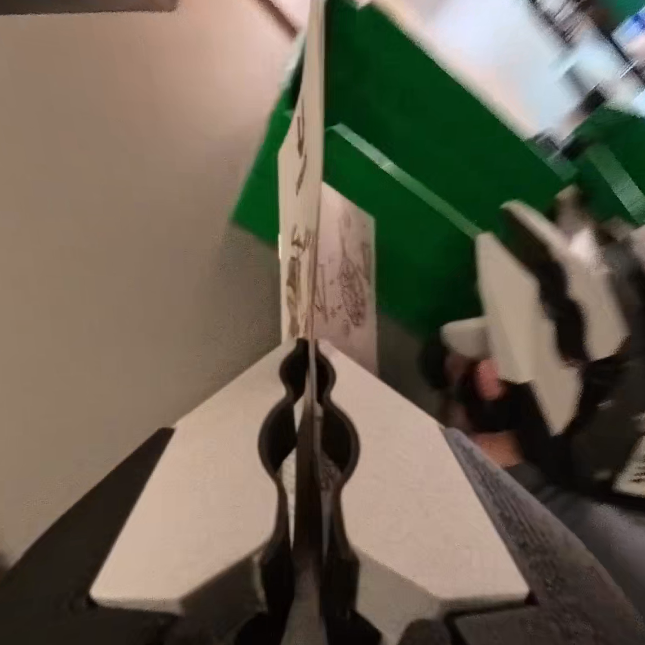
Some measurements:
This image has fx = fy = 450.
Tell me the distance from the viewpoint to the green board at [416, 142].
46.7 centimetres
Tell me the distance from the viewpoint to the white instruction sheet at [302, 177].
13.9 centimetres
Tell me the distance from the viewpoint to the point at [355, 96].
44.7 centimetres
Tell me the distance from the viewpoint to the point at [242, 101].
42.0 centimetres
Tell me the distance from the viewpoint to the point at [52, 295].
23.2 centimetres
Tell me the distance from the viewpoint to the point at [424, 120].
45.5 centimetres
